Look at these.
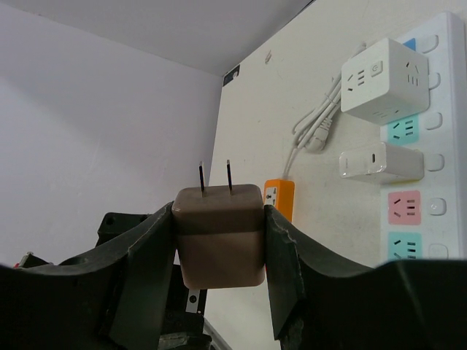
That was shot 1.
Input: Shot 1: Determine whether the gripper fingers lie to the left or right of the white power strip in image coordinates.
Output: Left
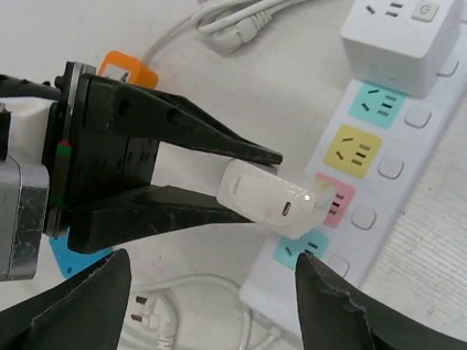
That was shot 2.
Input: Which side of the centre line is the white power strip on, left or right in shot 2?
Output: Right
